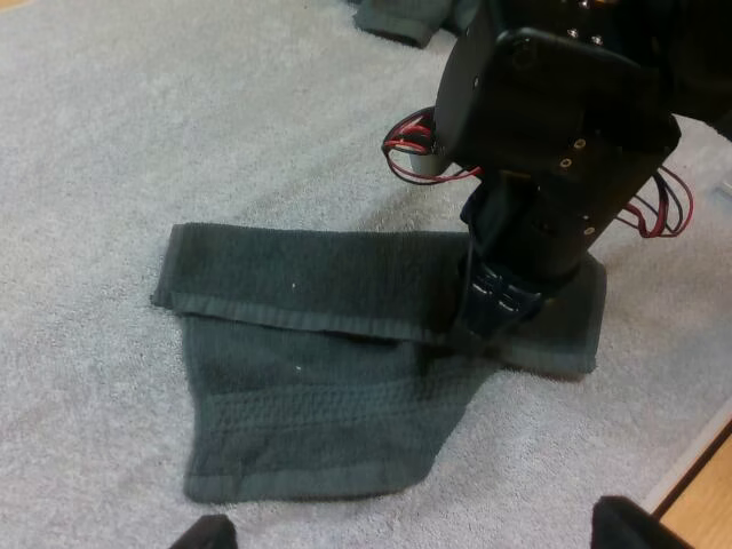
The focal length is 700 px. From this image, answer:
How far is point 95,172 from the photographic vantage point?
0.496 metres

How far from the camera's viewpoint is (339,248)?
485 millimetres

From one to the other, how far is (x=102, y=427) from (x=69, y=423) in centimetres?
1.8

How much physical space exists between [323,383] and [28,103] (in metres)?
0.317

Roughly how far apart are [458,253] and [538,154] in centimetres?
22.2

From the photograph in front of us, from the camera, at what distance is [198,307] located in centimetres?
44.1

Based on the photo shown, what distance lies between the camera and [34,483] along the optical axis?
0.366m

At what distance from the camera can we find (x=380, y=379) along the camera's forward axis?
433mm

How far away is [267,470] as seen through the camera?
1.274ft

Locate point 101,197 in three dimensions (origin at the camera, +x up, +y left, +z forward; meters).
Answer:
(0.061, 0.192, 0.483)

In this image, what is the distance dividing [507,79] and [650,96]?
5.4 cm

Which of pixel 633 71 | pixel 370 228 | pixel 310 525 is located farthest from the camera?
pixel 370 228

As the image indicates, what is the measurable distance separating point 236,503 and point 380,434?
0.090 metres

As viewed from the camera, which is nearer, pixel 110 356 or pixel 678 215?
pixel 110 356

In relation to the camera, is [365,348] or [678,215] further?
[678,215]

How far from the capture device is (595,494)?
413mm

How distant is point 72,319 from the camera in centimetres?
42.6

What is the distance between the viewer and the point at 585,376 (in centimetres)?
46.1

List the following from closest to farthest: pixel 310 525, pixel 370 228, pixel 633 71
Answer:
1. pixel 633 71
2. pixel 310 525
3. pixel 370 228

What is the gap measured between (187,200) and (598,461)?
32.4 cm

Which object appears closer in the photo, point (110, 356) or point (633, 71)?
point (633, 71)

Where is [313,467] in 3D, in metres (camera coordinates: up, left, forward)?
(-0.102, 0.038, 0.393)

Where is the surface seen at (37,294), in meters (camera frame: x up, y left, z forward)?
(-0.005, 0.211, 0.432)
